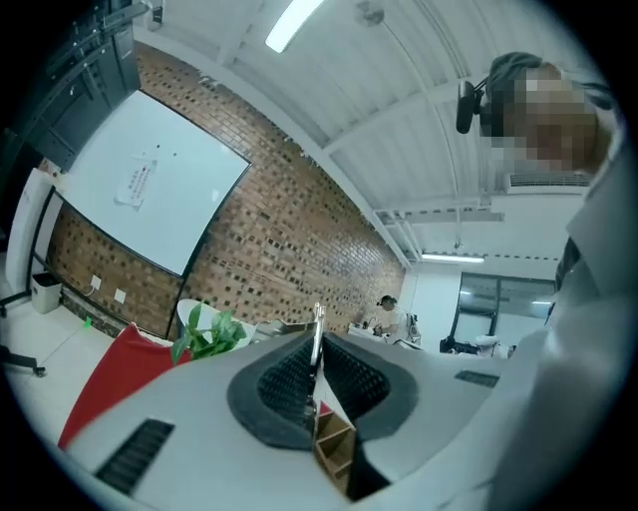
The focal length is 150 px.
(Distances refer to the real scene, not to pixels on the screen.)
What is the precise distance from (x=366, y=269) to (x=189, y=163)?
9.327ft

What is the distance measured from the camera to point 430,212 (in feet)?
8.271

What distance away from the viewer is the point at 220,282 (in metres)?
1.251

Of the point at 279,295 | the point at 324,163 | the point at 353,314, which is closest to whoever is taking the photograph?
the point at 279,295

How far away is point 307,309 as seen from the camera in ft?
6.247

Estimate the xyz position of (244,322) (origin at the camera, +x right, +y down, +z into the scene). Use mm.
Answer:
(-752, 724, 1389)

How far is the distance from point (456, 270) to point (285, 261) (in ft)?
14.546

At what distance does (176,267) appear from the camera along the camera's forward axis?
781 mm

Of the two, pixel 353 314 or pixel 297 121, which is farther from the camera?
pixel 353 314

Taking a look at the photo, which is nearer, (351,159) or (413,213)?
(351,159)

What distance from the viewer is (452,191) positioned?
1819 millimetres

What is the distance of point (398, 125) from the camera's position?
54.29 inches

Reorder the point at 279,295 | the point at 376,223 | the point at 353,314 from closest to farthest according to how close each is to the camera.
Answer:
the point at 279,295
the point at 353,314
the point at 376,223

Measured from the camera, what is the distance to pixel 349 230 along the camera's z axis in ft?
7.819

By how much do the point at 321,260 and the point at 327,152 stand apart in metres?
1.604

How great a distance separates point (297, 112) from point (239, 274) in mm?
2278

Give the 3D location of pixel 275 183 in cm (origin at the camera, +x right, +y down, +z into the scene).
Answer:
(-46.3, -76.6, 154.4)

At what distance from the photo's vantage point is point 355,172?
7.849 ft

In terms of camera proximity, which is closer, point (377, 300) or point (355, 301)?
point (355, 301)

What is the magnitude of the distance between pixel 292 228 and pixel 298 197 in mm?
388

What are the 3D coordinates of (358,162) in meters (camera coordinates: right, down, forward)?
(0.653, -1.458, 2.176)

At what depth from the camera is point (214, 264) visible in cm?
121.2

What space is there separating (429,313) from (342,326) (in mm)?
2689
